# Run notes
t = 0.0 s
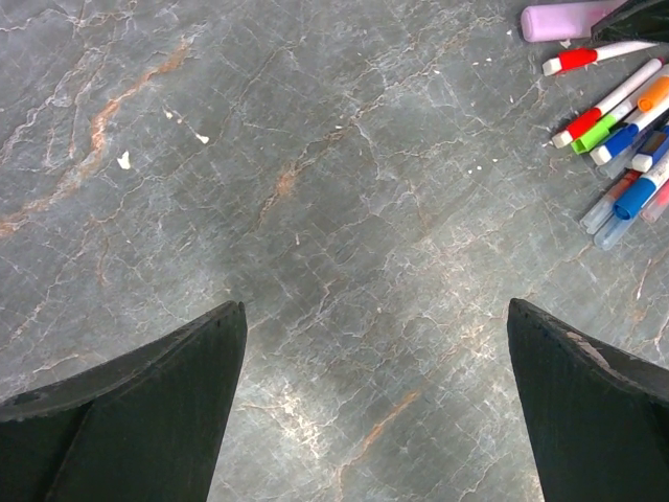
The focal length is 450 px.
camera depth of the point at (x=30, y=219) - 0.28m
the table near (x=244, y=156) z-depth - 0.29m
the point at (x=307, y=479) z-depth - 0.30m
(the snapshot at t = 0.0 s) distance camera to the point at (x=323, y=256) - 0.30m
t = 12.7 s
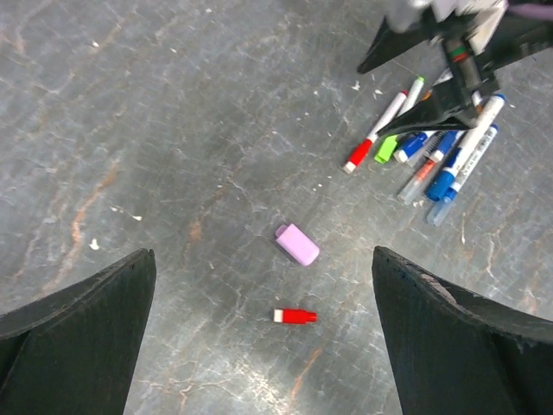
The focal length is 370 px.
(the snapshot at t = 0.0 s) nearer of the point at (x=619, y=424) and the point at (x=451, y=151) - the point at (x=619, y=424)
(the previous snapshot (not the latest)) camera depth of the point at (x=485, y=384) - 0.32m
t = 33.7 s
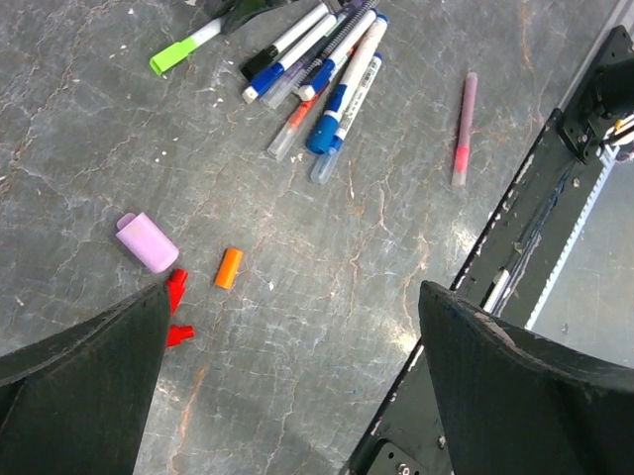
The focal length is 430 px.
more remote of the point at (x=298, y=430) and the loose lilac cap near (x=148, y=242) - the point at (x=298, y=430)
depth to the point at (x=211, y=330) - 0.32m
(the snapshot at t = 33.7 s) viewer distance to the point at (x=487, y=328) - 0.10m
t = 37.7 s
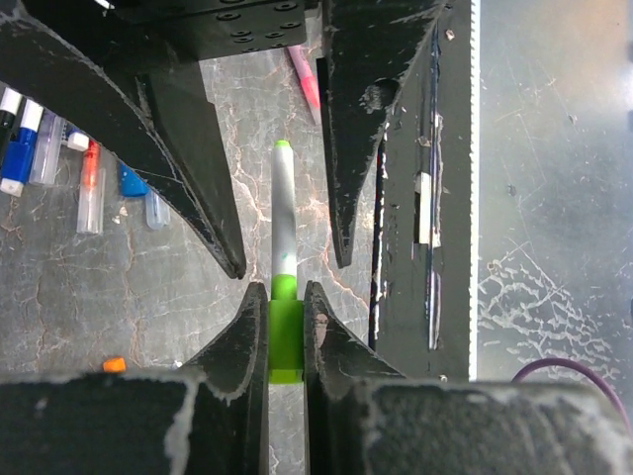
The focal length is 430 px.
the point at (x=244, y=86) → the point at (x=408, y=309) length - 0.24m
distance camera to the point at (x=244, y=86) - 0.33m
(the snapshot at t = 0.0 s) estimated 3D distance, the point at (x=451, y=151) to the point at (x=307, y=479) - 0.24m
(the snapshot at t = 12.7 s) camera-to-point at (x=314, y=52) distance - 0.41m
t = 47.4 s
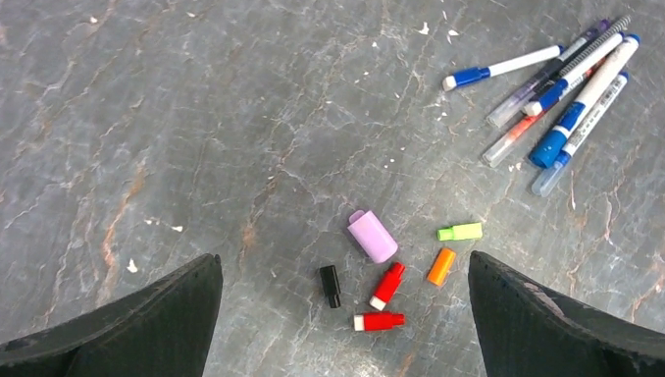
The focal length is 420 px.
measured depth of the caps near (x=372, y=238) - 0.33m
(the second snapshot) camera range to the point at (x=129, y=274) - 0.12m
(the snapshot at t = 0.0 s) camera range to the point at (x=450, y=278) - 0.31m
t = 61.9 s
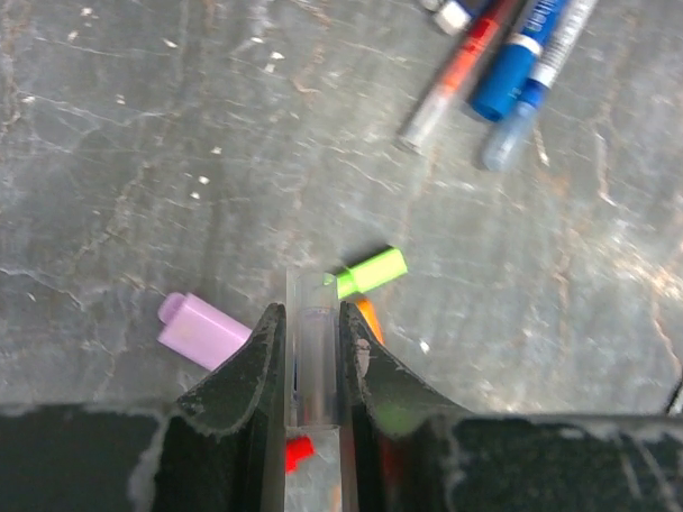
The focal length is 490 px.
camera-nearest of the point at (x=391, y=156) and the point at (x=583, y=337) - the point at (x=391, y=156)
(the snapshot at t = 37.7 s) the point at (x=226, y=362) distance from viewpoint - 0.08m
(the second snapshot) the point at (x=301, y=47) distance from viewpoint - 0.41m
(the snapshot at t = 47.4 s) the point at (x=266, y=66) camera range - 0.36m
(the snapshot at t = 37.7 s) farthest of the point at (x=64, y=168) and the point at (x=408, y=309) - the point at (x=408, y=309)
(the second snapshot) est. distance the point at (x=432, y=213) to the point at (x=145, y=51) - 0.34m
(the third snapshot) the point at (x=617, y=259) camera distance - 0.59m
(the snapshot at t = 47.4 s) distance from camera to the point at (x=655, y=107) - 0.37m
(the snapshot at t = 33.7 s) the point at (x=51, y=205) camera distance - 0.27m
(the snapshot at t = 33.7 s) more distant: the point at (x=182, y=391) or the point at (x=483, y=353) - the point at (x=182, y=391)
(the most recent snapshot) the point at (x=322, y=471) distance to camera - 0.24m
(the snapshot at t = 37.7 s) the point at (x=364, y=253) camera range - 0.38m
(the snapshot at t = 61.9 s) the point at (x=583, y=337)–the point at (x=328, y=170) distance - 0.17m
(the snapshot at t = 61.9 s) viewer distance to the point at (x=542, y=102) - 0.24m
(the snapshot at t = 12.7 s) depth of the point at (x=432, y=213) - 0.39m
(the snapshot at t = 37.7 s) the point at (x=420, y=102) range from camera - 0.43m
